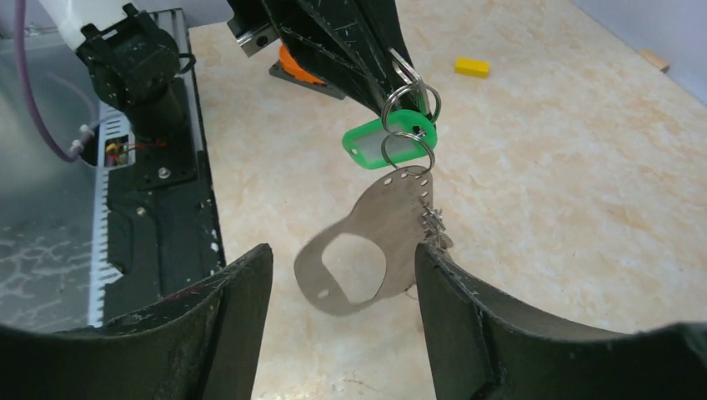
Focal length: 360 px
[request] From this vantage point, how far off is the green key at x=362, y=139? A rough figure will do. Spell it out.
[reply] Sixteen centimetres
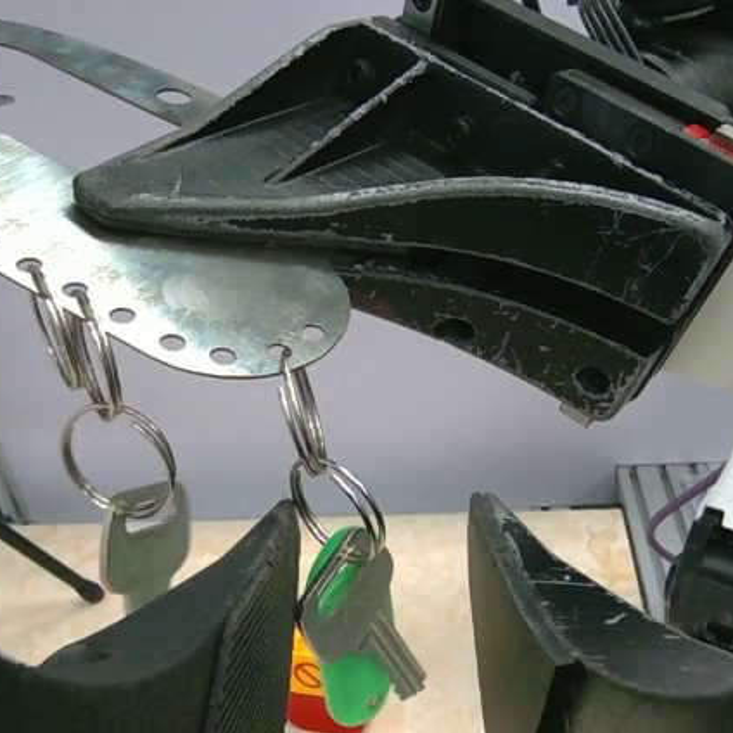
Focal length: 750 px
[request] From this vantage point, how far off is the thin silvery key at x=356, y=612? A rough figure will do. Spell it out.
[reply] Fourteen centimetres
